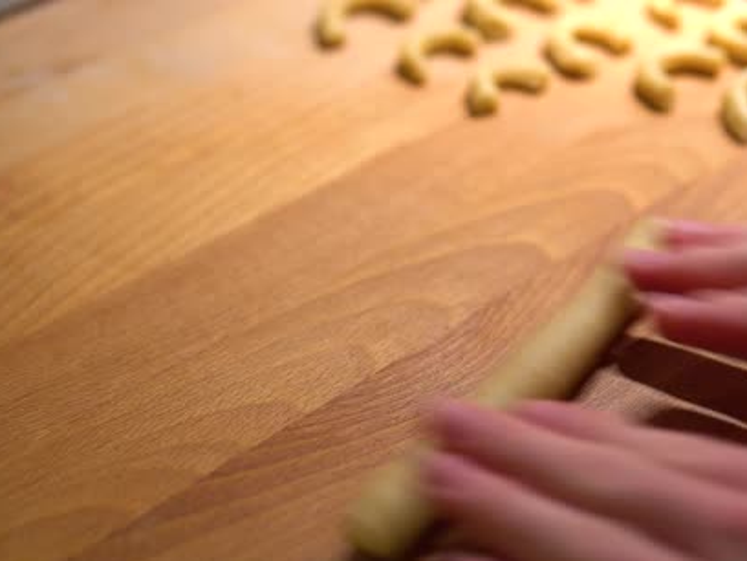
Estimate how far from the lens the dough log at pixel (508,385) is. Report lengths in cm. Round it.
50
